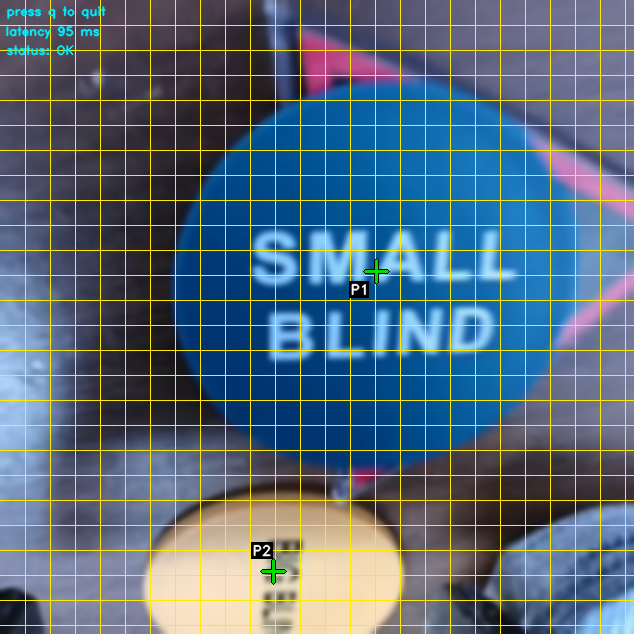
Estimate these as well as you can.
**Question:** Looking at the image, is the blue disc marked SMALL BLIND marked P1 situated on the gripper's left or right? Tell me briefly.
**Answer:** The answer is right.

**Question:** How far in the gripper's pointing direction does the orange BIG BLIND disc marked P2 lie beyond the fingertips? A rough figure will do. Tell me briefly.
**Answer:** The orange BIG BLIND disc marked P2 is 0.01 meters ahead.

